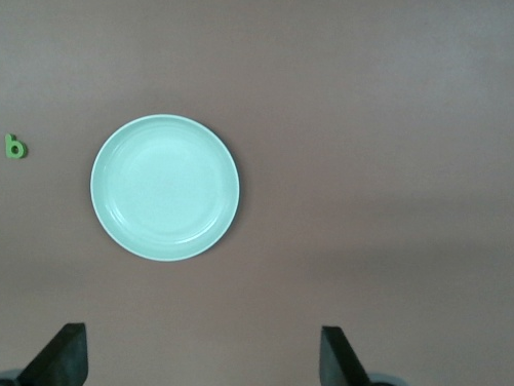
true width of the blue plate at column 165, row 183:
19.8 centimeters
